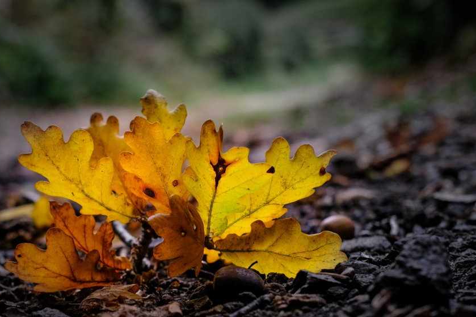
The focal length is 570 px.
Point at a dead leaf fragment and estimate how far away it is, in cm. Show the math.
Position in the image: (282, 248)
Edge pixels: (215, 246), (345, 254)
Apparent size = sqrt((345 - 215)**2 + (254 - 246)**2) = 130 px
Real size ~ 5.8 cm
Depth = focal length * real size / apparent size = 570 * 5.8 / 130 = 25.4 cm
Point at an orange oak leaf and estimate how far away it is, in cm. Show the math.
Position in the image: (74, 172)
Edge pixels: (21, 127), (132, 218)
Apparent size = sqrt((132 - 21)**2 + (218 - 127)**2) = 144 px
Real size ~ 6.5 cm
Depth = focal length * real size / apparent size = 570 * 6.5 / 144 = 25.7 cm
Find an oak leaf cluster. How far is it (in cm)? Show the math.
Position in the image: (170, 195)
Edge pixels: (37, 186), (340, 240)
Apparent size = sqrt((340 - 37)**2 + (240 - 186)**2) = 308 px
Real size ~ 13.9 cm
Depth = focal length * real size / apparent size = 570 * 13.9 / 308 = 25.7 cm
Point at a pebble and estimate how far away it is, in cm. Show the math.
Position in the image: (417, 273)
Edge pixels: (372, 294), (447, 251)
Apparent size = sqrt((447 - 372)**2 + (294 - 251)**2) = 86 px
Real size ~ 3.4 cm
Depth = focal length * real size / apparent size = 570 * 3.4 / 86 = 22.5 cm
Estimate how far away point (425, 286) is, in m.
0.220
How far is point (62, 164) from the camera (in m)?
0.260
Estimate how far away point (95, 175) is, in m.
0.263
